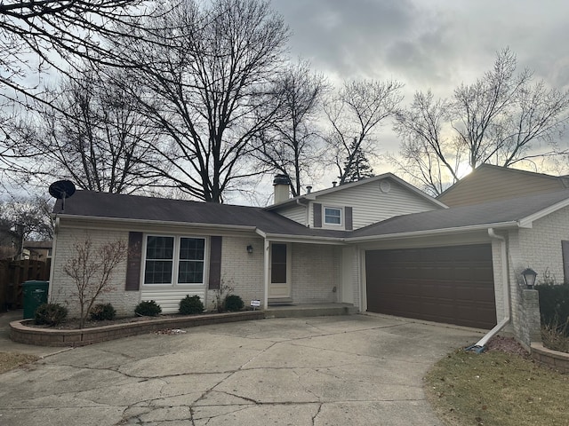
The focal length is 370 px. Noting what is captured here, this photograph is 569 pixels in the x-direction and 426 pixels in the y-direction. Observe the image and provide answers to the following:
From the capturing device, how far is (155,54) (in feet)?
20.8

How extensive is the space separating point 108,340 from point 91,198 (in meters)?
5.10

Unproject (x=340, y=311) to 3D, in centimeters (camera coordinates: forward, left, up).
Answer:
(1249, -191, -333)

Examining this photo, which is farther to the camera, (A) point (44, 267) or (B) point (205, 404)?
(A) point (44, 267)

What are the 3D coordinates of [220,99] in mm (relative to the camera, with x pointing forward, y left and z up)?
(22828, 3933, 7013)

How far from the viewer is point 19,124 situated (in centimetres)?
611

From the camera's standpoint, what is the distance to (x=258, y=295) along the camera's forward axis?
12.0m

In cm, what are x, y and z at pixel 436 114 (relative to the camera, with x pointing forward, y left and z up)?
(2978, -1224, 793)

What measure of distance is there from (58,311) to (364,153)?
81.3 ft

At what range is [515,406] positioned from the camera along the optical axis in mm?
4422

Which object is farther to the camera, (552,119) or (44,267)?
(552,119)

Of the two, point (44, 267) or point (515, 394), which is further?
point (44, 267)

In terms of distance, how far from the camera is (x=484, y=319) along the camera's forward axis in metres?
8.96

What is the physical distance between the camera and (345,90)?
28016 mm

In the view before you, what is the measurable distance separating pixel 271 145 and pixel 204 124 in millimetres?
4515

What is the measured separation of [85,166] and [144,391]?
743 inches

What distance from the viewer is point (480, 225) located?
8547mm

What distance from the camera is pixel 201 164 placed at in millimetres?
23391

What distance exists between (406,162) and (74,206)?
26.9 m

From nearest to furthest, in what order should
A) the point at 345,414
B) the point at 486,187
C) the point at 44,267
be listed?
the point at 345,414
the point at 44,267
the point at 486,187

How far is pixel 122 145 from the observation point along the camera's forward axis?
18672 millimetres

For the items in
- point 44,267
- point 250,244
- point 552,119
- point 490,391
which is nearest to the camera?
point 490,391

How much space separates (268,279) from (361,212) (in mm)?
5203
